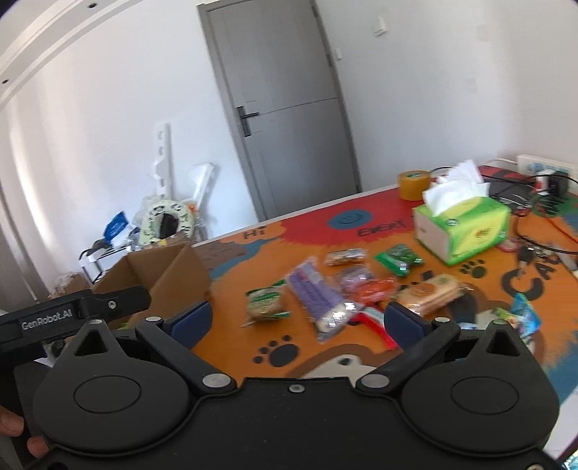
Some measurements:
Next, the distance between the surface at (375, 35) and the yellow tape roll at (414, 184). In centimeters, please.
103.0 cm

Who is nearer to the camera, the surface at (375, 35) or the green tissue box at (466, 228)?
the green tissue box at (466, 228)

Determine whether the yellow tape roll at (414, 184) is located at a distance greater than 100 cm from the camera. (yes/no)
no

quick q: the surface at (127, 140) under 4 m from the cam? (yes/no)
yes

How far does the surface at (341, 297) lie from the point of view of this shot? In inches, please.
11.9 in

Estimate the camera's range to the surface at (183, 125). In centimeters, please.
171.4 cm

